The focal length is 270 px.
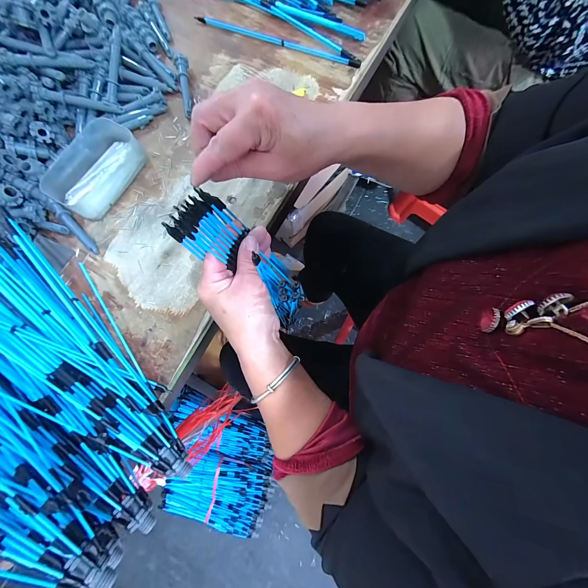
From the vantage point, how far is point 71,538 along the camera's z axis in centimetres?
21.0

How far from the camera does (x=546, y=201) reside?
15.4 centimetres

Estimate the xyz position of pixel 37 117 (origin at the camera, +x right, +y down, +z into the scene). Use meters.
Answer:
(-0.328, -0.225, 0.350)

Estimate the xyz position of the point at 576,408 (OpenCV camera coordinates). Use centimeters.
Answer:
(11.4, 4.7, 10.9)

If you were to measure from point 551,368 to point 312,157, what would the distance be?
19.0 centimetres

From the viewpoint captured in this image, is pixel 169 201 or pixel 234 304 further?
pixel 169 201

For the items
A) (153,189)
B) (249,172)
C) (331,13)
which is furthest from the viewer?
(331,13)

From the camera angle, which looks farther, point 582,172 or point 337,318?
point 337,318

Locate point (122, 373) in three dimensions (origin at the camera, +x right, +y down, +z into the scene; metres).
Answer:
(-0.170, 0.079, 0.271)

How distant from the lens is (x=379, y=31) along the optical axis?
0.405 metres

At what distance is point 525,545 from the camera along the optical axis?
9.6 cm

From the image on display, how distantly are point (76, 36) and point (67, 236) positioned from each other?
285 millimetres

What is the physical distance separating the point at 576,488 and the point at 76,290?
1.421 ft

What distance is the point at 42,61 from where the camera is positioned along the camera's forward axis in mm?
348

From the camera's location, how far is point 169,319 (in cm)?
31.5

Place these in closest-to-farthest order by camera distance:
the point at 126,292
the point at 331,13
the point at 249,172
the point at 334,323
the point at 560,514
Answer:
the point at 560,514, the point at 249,172, the point at 126,292, the point at 331,13, the point at 334,323

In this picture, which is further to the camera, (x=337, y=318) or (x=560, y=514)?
(x=337, y=318)

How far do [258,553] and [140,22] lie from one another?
144.0cm

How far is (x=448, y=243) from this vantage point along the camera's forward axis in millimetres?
215

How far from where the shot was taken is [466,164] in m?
0.262

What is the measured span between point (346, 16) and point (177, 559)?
1532mm

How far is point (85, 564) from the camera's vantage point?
0.204 meters

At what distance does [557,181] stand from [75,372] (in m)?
0.392
